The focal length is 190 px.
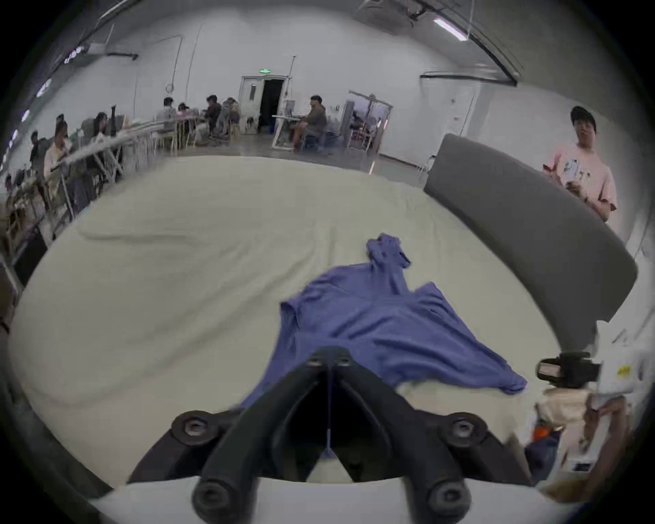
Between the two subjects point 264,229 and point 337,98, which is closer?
point 264,229

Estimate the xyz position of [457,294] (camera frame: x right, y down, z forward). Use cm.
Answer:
(36.2, 8.9, 45.9)

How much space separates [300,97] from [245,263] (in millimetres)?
6839

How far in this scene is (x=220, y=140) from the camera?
3326 mm

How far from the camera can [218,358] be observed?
9.04 inches

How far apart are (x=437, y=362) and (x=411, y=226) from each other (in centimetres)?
57.9

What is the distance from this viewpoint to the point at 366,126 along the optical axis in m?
5.653

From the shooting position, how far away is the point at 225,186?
675 mm

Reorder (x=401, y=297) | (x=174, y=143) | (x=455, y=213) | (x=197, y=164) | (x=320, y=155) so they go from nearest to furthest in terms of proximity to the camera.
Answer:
(x=401, y=297), (x=197, y=164), (x=455, y=213), (x=174, y=143), (x=320, y=155)

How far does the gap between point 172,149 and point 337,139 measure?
462.6cm

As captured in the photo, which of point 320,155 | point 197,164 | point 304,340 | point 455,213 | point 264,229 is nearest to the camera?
point 304,340

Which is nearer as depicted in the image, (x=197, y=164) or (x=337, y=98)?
(x=197, y=164)

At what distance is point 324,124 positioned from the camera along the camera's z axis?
338.1 cm

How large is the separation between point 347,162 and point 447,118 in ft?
17.806

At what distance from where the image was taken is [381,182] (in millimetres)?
1241

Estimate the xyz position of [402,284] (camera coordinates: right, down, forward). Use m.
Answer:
(0.169, 0.048, 0.418)

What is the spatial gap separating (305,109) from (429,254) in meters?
6.705

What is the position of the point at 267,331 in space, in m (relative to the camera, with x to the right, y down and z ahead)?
(-0.096, 0.108, 0.286)

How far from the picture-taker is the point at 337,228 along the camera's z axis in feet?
1.908

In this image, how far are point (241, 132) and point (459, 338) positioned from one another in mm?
7179

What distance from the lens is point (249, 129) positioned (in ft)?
16.599

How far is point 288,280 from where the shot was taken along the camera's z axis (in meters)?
0.379

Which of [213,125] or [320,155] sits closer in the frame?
[213,125]
